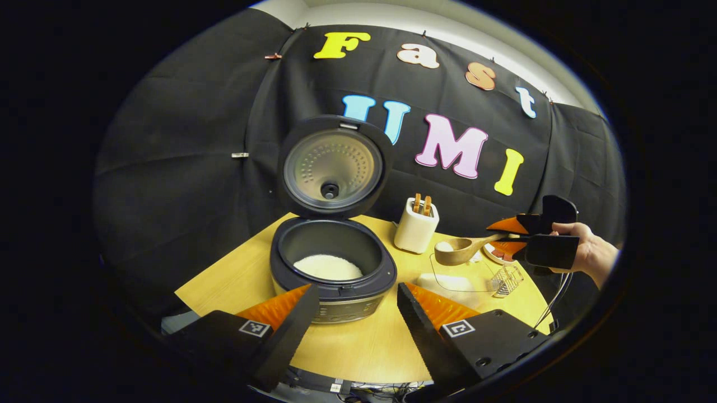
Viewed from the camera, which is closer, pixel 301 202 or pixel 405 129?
pixel 301 202

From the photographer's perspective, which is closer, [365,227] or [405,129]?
[365,227]

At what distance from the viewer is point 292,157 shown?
0.308 metres

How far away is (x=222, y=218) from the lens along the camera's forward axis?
0.714m

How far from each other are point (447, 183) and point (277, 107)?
0.990 metres

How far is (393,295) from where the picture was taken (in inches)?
15.30

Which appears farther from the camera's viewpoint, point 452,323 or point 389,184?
point 389,184

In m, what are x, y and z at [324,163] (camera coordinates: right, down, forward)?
(-0.067, -0.092, 0.345)

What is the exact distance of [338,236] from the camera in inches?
16.30

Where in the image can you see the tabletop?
[369,347]

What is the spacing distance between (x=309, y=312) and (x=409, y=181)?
31.17 inches

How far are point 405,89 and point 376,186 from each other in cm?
68.1

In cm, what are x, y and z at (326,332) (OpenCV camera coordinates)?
(-5.8, 27.7, 25.4)

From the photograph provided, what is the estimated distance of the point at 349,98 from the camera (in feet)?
2.403

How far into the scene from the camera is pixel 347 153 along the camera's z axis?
33.6 cm

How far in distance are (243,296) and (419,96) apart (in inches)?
41.85

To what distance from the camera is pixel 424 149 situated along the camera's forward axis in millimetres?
763

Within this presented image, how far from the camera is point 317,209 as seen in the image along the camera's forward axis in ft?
1.302

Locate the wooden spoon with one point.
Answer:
(462, 251)

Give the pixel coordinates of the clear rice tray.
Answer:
(448,280)
